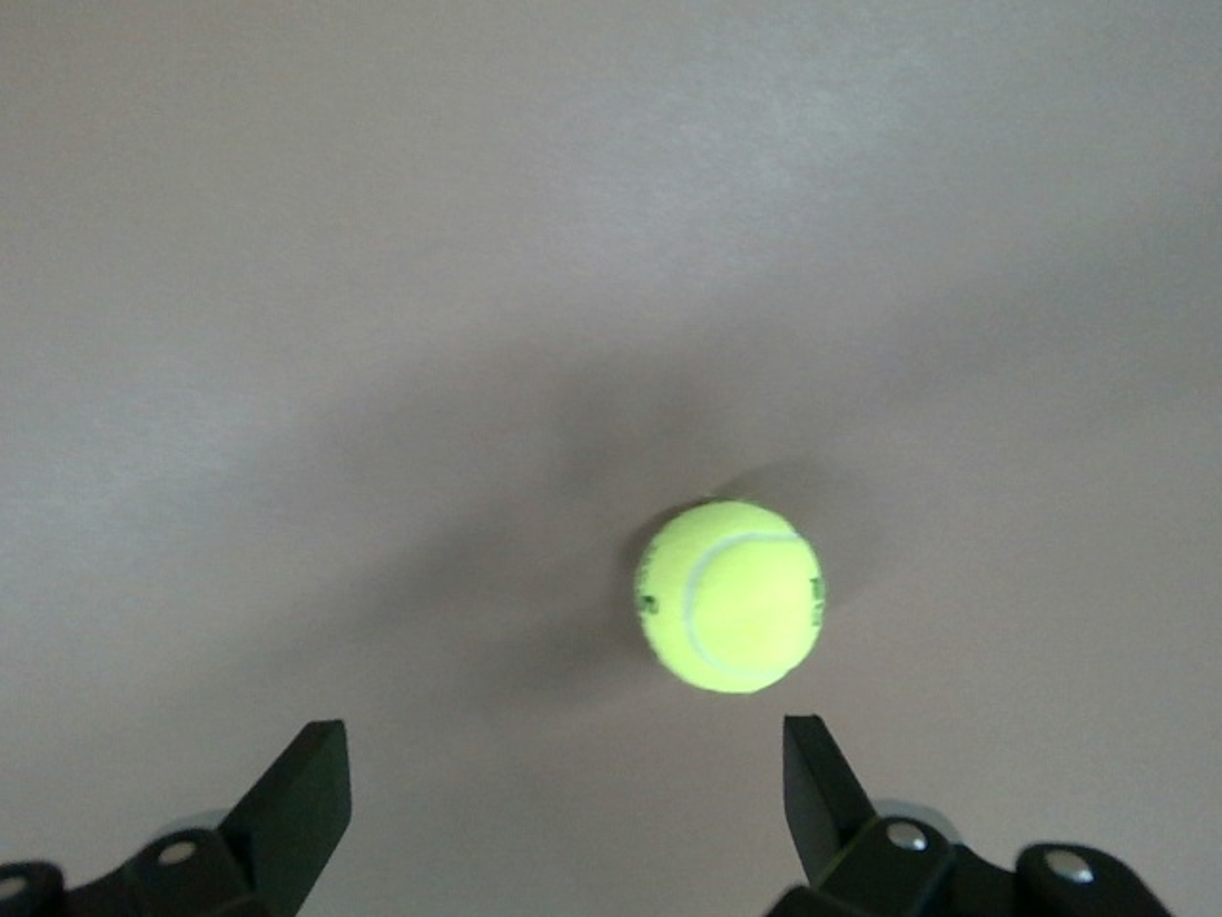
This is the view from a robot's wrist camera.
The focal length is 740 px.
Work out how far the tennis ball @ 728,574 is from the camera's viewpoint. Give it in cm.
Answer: 24.8cm
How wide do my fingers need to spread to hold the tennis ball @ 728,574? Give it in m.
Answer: 0.066m
